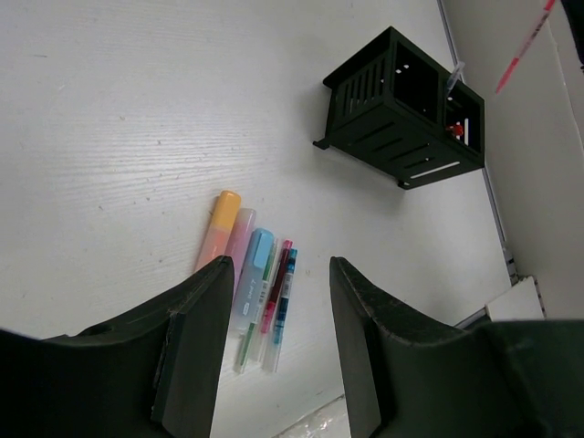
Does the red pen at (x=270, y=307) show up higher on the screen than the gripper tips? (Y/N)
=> N
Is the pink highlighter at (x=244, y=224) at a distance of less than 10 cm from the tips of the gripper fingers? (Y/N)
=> N
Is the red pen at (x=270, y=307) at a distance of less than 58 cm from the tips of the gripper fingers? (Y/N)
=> Y
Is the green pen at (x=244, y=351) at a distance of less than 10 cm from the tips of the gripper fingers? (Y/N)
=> N
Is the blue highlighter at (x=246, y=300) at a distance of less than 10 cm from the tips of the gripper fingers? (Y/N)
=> N
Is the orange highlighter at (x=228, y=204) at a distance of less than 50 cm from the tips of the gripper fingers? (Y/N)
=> Y
